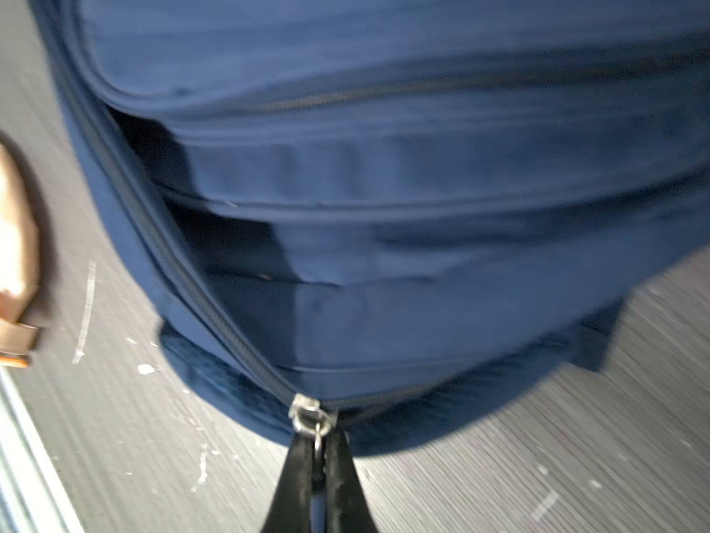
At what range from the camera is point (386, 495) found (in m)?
0.172

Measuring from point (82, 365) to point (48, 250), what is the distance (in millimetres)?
103

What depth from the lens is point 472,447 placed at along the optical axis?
0.549ft

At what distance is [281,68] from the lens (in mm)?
73

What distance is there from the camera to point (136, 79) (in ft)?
0.264

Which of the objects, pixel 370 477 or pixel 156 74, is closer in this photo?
pixel 156 74

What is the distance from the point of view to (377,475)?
0.569 feet

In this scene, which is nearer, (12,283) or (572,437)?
(572,437)

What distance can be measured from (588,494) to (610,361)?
6.1 centimetres

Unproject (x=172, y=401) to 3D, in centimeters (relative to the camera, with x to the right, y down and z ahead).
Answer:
(-13.3, 9.1, 20.1)

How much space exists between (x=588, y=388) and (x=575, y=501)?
0.051 m

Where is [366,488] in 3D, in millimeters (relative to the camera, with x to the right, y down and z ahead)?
(5, 120, 174)

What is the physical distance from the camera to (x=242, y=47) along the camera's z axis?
0.075 meters

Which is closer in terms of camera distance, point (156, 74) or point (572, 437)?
point (156, 74)

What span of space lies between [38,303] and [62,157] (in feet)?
0.407

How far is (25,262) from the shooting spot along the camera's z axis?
217 mm

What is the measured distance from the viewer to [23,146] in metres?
0.251
